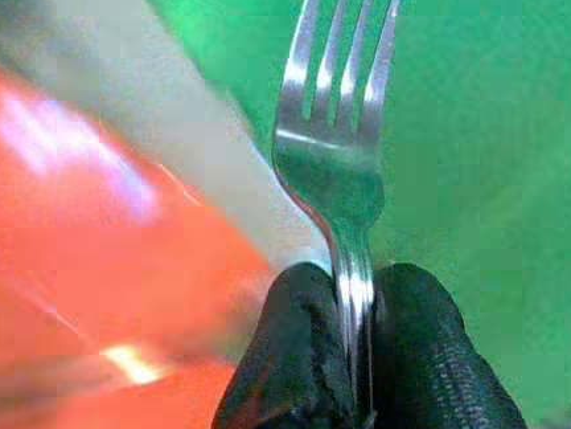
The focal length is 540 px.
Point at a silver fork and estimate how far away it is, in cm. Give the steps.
Pixel: (327, 163)
Endpoints: (280, 176), (381, 184)
Size in pixels = sqrt((381 - 280)**2 + (184 - 176)**2) = 101 px
Physical size ~ 2.2 cm
Distance = focal length * physical size / size in pixels = 540 * 2.2 / 101 = 11.8 cm
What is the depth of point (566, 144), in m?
0.176
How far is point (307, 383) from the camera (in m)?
0.062
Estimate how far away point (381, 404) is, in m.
0.070
